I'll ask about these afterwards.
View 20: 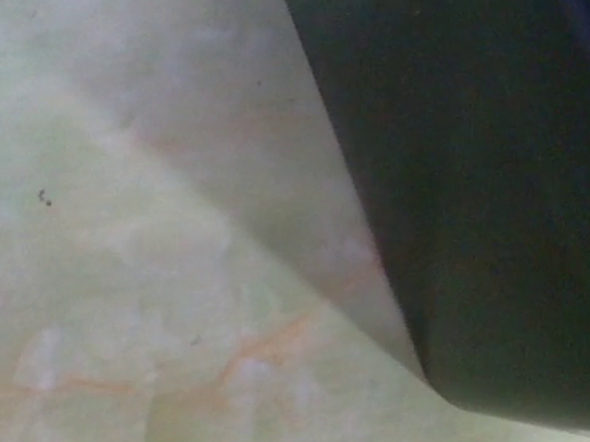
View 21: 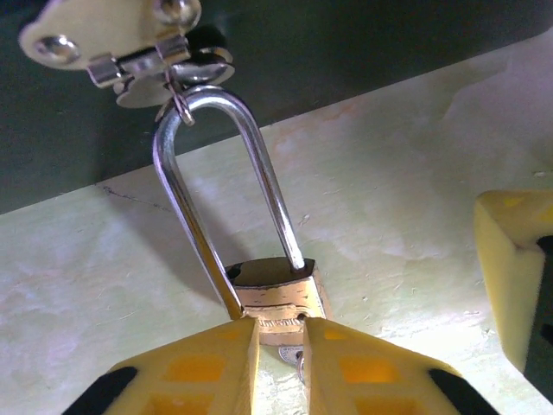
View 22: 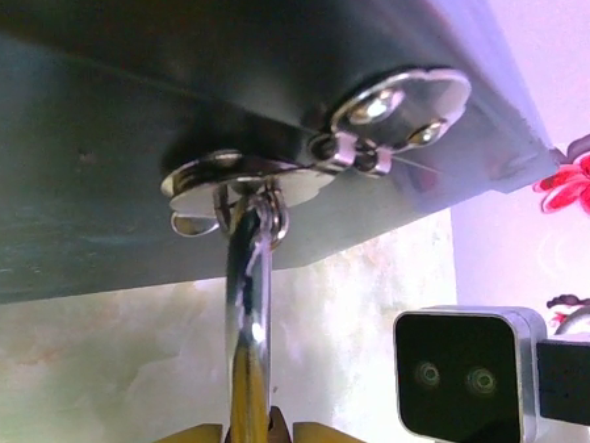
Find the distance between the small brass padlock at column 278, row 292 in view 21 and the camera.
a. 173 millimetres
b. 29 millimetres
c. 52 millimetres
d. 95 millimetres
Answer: d. 95 millimetres
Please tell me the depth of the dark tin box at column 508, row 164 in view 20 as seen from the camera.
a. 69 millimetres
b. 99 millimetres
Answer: a. 69 millimetres
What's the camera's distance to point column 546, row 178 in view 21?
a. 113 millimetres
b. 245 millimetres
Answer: a. 113 millimetres
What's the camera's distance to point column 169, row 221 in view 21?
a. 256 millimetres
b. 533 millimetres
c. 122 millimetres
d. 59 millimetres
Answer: c. 122 millimetres
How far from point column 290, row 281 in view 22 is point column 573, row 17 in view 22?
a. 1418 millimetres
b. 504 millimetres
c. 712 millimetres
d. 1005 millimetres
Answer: b. 504 millimetres
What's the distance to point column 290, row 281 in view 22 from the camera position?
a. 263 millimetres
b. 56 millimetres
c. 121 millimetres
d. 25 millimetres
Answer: a. 263 millimetres
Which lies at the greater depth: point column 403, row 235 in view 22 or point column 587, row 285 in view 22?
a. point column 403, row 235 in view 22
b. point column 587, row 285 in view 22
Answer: b. point column 587, row 285 in view 22
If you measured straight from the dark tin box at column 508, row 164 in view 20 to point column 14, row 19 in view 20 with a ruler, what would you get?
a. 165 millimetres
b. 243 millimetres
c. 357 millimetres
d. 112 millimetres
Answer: d. 112 millimetres
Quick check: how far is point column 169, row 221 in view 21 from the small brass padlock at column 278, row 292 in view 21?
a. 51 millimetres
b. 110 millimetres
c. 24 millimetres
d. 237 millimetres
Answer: a. 51 millimetres
